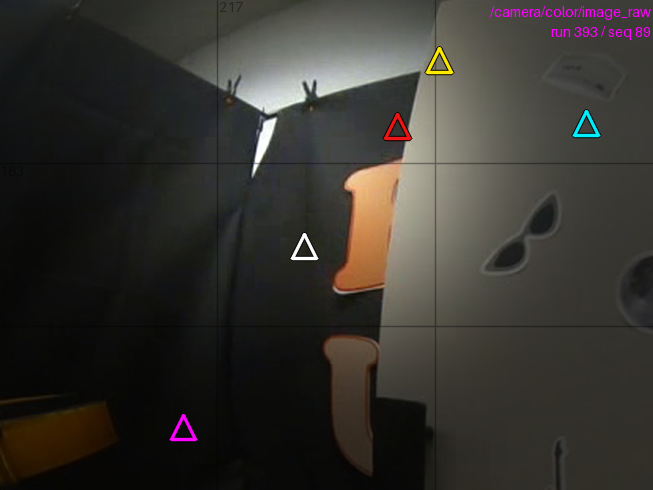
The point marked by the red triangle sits 87.0 cm from the camera.
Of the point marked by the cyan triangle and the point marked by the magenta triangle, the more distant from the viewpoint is the point marked by the magenta triangle.
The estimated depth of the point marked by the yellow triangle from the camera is 34.7 cm.
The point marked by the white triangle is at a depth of 85.3 cm.
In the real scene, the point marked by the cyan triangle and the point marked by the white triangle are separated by 61.5 cm, point to point.
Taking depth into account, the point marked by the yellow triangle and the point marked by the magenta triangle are 78.4 cm apart.
